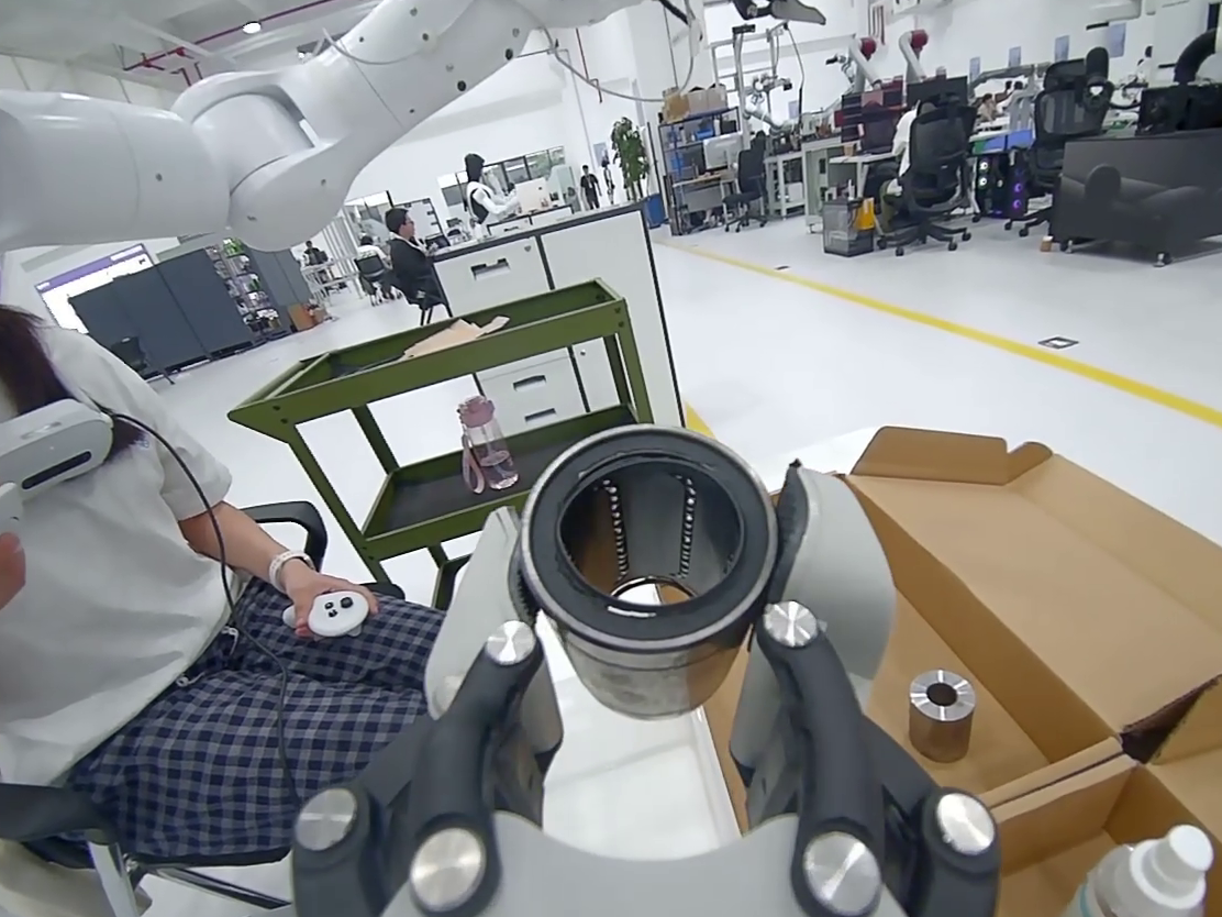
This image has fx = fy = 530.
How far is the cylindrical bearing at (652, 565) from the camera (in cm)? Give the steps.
Real size ≈ 5.0 cm
Edges: (553, 624), (770, 496)
Size in pixels = √((770 - 553)² + (624 - 496)²) = 252 px
Distance = focal length · real size / size in pixels = 530 · 5.0 / 252 = 10.5 cm
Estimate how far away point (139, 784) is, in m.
0.52
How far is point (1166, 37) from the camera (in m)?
2.63
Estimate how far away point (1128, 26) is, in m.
2.92
